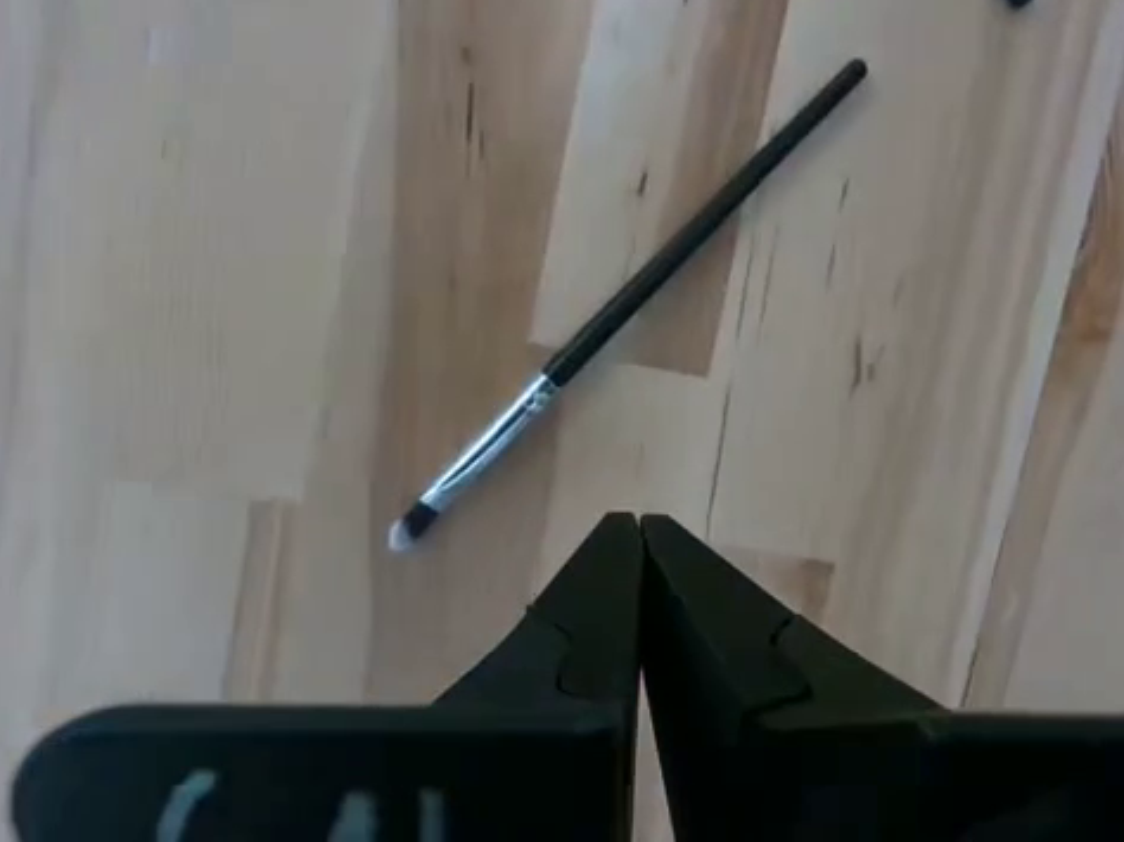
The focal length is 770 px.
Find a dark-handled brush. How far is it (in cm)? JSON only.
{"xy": [634, 285], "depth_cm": 17.8}
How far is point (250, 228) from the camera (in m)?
0.168
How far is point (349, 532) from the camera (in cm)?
18.0
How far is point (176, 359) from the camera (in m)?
0.170
